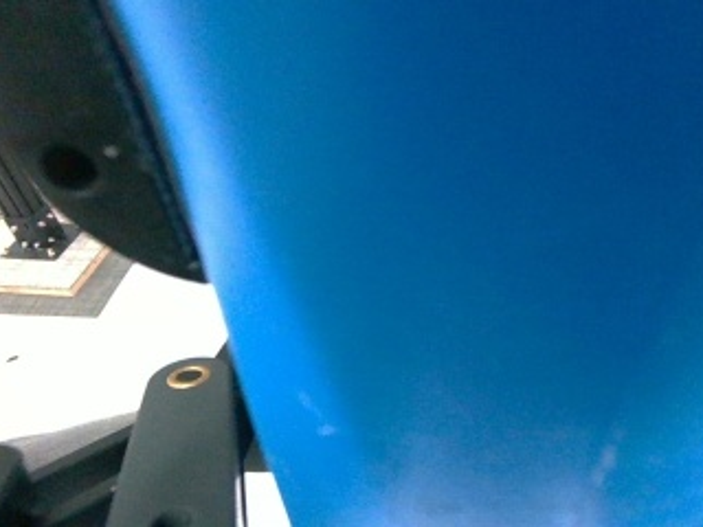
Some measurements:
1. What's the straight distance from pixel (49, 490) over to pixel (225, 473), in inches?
Estimated: 1.1 inches.
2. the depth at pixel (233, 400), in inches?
Pixel (233, 400) sits about 3.5 inches away.
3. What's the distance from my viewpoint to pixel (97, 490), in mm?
78 millimetres, roughly.
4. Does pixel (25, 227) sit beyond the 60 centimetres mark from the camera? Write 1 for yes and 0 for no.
1
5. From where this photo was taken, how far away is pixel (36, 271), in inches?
59.1 inches from the camera.
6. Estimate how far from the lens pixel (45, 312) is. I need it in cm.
The depth is 138.0 centimetres.
